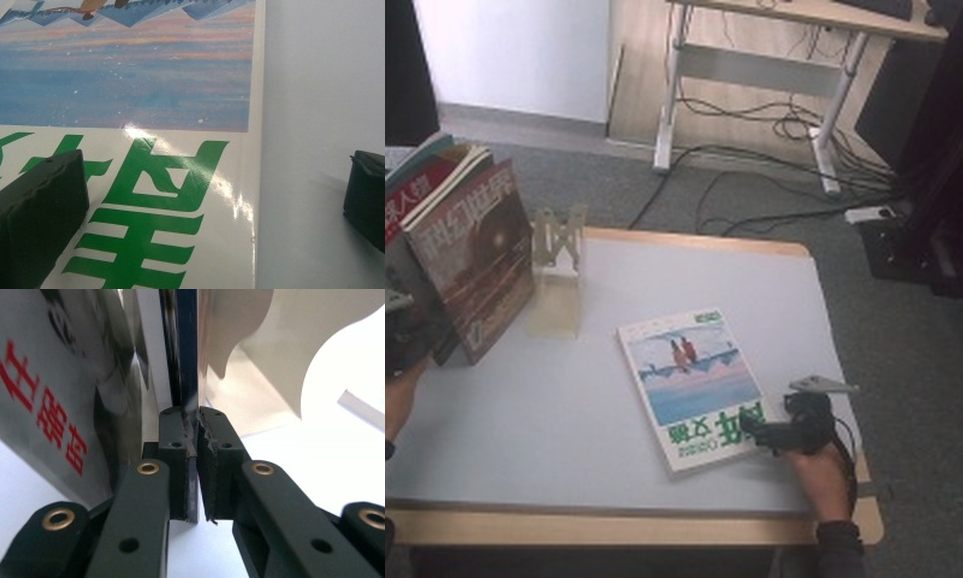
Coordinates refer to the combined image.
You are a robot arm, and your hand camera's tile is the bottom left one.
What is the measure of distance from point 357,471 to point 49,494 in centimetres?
26.9

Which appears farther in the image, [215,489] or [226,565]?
[226,565]

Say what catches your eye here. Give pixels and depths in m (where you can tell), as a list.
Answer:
- red-lettered magazine [31, 391]: 0.078 m
- brown magazine [188, 361]

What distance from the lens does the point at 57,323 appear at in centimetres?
9.5

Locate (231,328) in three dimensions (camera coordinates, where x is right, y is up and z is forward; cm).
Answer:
(3.6, 9.7, 24.3)

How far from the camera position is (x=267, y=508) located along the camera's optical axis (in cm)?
6.1

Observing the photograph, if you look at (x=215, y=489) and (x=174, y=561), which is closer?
(x=215, y=489)

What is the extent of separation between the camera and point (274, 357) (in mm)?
297

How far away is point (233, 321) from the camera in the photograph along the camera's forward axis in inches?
9.36

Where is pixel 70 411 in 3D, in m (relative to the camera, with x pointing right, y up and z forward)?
(-0.050, 0.009, 0.103)

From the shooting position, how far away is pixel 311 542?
0.052 meters

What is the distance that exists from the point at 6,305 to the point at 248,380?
0.891 ft

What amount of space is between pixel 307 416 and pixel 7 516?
29.1cm

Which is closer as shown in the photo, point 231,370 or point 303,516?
point 303,516

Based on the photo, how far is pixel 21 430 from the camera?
0.240 ft

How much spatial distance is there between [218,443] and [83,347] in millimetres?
80

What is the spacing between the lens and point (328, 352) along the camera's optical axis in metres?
0.382

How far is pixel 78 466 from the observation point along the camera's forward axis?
0.347 ft
